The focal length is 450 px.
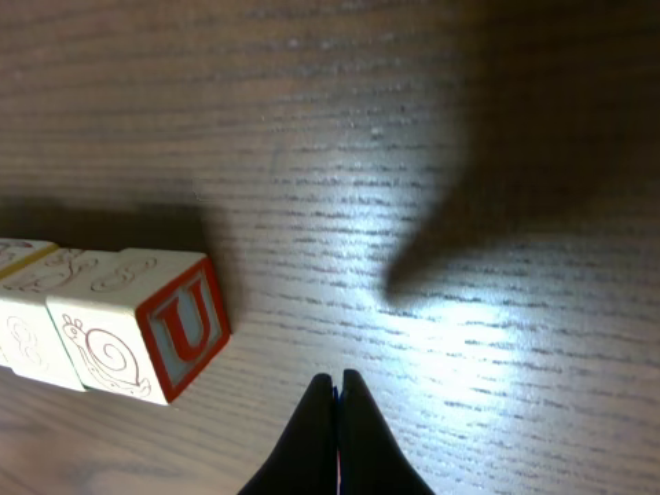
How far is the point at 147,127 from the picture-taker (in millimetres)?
112

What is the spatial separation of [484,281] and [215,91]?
7.4 cm

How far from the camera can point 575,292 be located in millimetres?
91

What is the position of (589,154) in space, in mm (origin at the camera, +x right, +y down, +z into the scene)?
(46, -17, 79)

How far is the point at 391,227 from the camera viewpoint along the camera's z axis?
0.100 metres

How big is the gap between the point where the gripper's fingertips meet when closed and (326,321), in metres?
0.028

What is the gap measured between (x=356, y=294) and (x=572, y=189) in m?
0.053

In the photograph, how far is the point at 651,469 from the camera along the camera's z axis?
0.102m

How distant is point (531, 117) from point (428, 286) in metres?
0.042

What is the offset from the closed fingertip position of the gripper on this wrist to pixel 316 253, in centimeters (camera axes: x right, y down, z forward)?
(-0.3, -3.3, 1.5)

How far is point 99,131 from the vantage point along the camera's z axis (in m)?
0.119

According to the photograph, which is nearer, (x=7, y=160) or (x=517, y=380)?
(x=517, y=380)

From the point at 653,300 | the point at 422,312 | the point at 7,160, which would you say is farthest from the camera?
the point at 7,160

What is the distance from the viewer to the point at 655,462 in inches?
3.99

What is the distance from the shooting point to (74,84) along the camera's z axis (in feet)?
0.377

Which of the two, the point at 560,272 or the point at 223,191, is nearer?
the point at 560,272

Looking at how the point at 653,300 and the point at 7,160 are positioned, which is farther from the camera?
the point at 7,160

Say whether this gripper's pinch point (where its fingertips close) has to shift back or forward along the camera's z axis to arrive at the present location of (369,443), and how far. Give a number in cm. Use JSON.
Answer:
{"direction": "back", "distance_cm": 3.1}

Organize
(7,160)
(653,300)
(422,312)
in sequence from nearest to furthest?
1. (653,300)
2. (422,312)
3. (7,160)

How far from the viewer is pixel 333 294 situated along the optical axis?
11.4 cm

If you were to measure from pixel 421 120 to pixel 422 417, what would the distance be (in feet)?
0.259

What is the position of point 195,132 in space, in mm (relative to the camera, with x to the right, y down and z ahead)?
(-32, -28, 108)

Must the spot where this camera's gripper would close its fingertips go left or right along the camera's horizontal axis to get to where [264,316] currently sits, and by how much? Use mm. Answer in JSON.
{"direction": "left", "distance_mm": 18}

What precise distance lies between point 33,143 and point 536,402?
0.154 meters

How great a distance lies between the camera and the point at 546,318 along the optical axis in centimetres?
9.5

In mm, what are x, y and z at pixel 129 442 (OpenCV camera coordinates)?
(-85, 83, 189)
